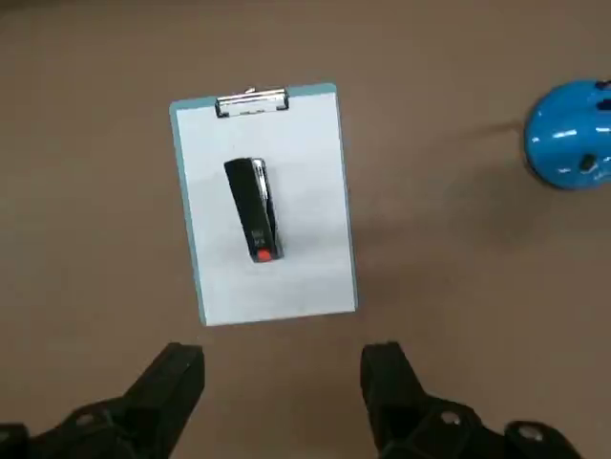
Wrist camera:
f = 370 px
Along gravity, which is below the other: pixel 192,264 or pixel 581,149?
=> pixel 192,264
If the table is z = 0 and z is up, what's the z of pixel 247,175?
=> about 0.057 m
